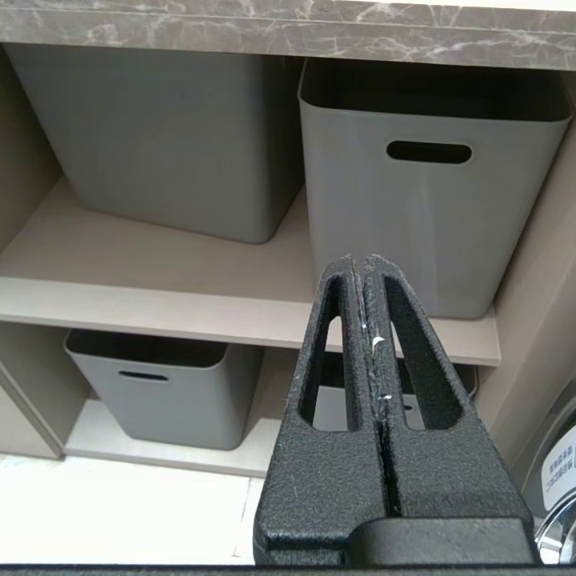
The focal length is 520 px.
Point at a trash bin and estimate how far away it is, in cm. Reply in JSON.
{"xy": [431, 137], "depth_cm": 48.4}
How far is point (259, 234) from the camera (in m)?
0.782
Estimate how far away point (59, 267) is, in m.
0.767
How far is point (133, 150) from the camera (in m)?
0.714
